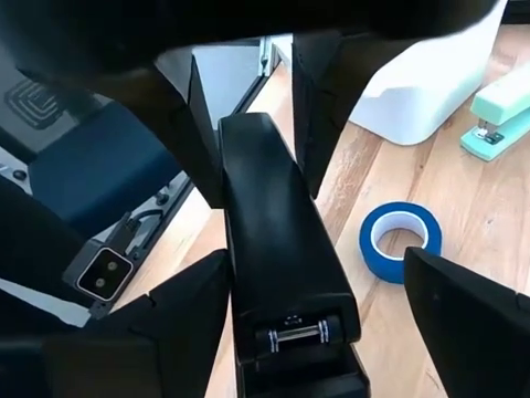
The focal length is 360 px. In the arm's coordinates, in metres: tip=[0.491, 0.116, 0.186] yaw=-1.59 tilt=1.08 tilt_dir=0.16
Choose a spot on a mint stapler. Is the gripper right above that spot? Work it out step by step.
Mint stapler: pixel (529, 101)
Where the gripper would land: (316, 262)
Gap right in the picture ≈ 0.153 m
Gap up in the picture ≈ 0.183 m
Picture right, in the arm's axes = (cos(yaw), sin(yaw)) = (cos(-1.59), sin(-1.59)) = (-0.019, -1.000)
Picture up, in the arm's axes = (-sin(yaw), cos(yaw)) = (1.000, -0.019)
Move = gap right × picture right + gap up × picture up = 0.153 × (-0.019, -1.000) + 0.183 × (1.000, -0.019) = (0.180, -0.156) m
Goal = tip + move = (0.491, 0.116) + (0.180, -0.156) = (0.671, -0.040) m
Length of the move = √(0.180² + (-0.156)²) = 0.238 m
Lined up (within 0.02 m)? 0.238 ≥ 0.02, so no
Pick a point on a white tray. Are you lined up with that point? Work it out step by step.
White tray: pixel (424, 82)
Where the gripper would land: (316, 262)
Gap right in the picture ≈ 0.078 m
Gap up in the picture ≈ 0.203 m
Picture right, in the arm's axes = (cos(yaw), sin(yaw)) = (cos(-1.59), sin(-1.59)) = (-0.019, -1.000)
Picture up, in the arm's axes = (-sin(yaw), cos(yaw)) = (1.000, -0.019)
Move = gap right × picture right + gap up × picture up = 0.078 × (-0.019, -1.000) + 0.203 × (1.000, -0.019) = (0.202, -0.082) m
Goal = tip + move = (0.491, 0.116) + (0.202, -0.082) = (0.693, 0.034) m
Length of the move = √(0.202² + (-0.082)²) = 0.218 m
Lined up (within 0.02 m)? 0.218 ≥ 0.02, so no
